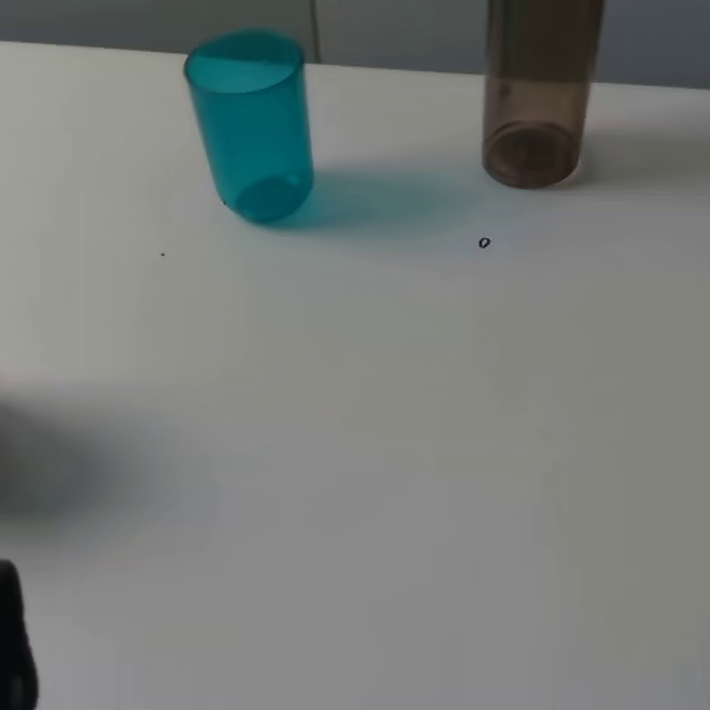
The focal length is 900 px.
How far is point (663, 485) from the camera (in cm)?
42.7
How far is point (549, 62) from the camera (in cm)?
49.1
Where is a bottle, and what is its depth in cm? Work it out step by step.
Pixel: (542, 40)
Opposite edges: (486, 91), (588, 95)
Apparent size = sqrt((588 - 486)**2 + (95 - 91)**2) = 102 px
Physical size ~ 5.8 cm
Depth = focal length * physical size / apparent size = 900 * 5.8 / 102 = 51.2 cm
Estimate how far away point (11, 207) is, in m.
0.595
